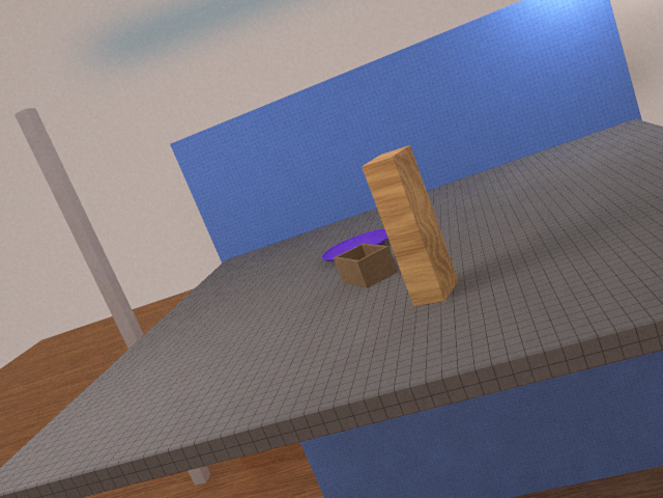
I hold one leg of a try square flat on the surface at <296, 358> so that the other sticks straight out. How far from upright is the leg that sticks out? 0°.
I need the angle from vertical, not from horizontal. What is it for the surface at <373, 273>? 0°.
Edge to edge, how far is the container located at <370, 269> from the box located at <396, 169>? 12.2 centimetres.
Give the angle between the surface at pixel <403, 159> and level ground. 90°.
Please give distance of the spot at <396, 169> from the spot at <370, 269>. 24.0 centimetres.
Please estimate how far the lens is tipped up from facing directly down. 78°.
